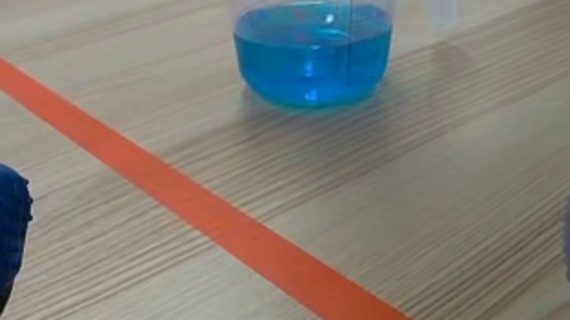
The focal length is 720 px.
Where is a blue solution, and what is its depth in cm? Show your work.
Location: (309, 55)
Opposite edges: (238, 54), (388, 54)
Apparent size = 388 − 238 = 150 px
Real size ≈ 7.2 cm
Distance = focal length × real size ÷ apparent size = 720 × 7.2 ÷ 150 = 34.6 cm
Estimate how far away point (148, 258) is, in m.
0.25
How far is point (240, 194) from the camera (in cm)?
28.7
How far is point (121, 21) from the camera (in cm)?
49.8
